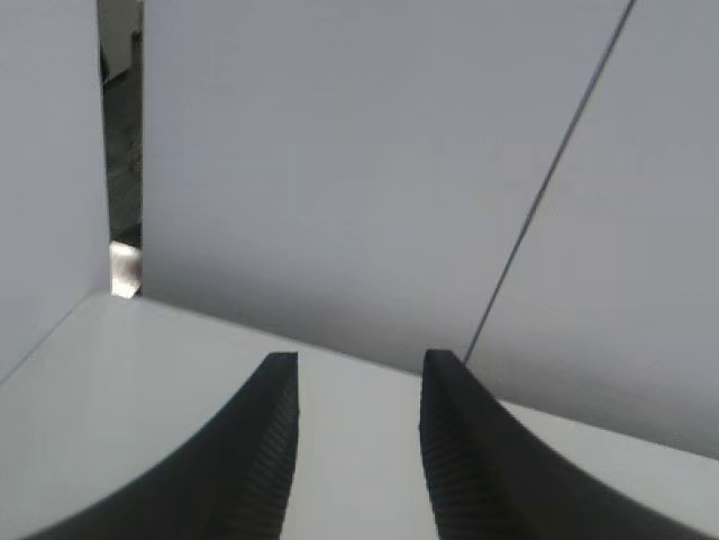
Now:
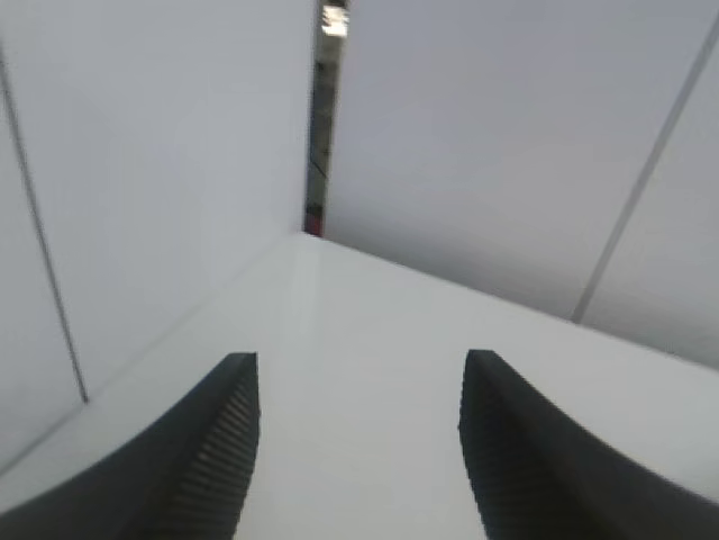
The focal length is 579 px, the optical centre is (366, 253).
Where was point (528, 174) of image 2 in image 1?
[358, 119]
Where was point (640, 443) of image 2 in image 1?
hidden
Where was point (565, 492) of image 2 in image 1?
on the gripper
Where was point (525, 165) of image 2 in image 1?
[354, 107]
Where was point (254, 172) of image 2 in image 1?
out of view
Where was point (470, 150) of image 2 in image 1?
[278, 84]
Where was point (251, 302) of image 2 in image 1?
out of view
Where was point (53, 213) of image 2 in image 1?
out of view
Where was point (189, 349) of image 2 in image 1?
out of view
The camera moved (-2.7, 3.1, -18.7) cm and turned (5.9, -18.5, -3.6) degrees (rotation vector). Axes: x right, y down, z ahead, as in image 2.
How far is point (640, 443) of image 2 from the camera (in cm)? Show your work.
In image 1: hidden, so can't triangulate
Estimated depth ≈ 51.5 cm
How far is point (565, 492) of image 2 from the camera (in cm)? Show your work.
In image 1: it moves with the camera, so can't triangulate
Estimated depth ≈ 7.1 cm
